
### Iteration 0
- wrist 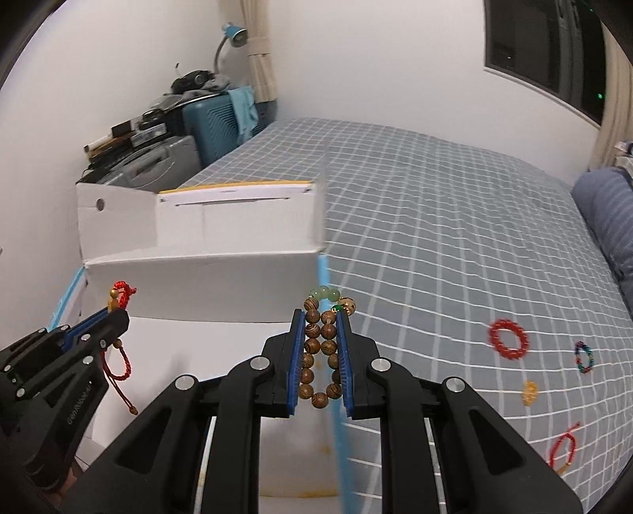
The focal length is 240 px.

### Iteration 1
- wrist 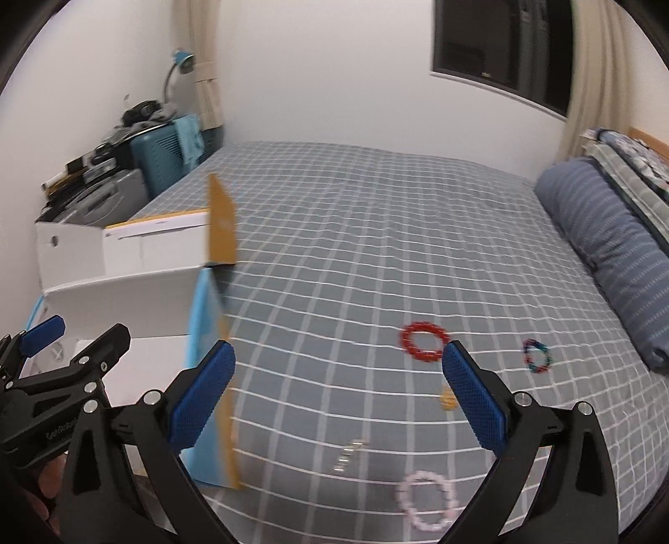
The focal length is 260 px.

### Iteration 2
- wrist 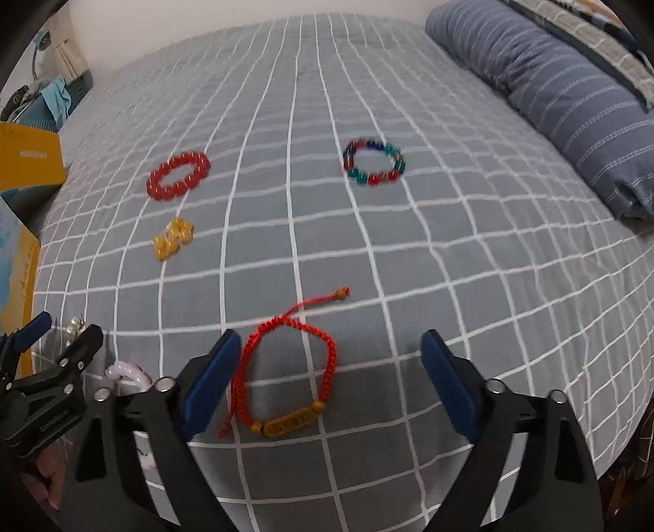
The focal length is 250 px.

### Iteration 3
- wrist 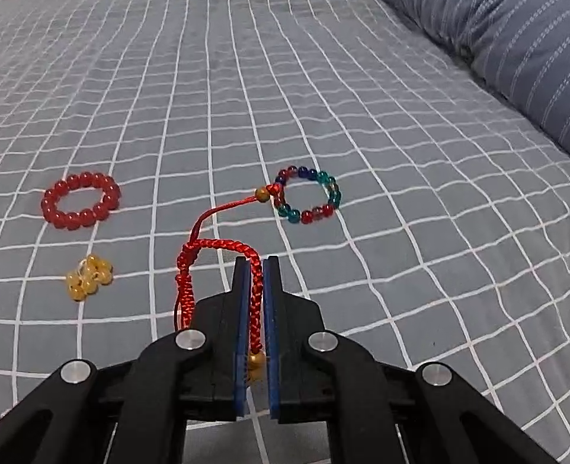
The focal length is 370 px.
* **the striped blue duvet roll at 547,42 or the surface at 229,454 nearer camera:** the surface at 229,454
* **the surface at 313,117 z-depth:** 404 millimetres
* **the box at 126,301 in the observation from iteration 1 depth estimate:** 259 millimetres
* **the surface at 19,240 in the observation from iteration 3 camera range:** 245 millimetres
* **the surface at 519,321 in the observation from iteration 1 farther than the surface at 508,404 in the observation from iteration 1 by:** 314 millimetres
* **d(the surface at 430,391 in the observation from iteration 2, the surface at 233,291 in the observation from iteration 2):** 134 millimetres
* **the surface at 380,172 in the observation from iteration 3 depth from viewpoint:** 329 millimetres
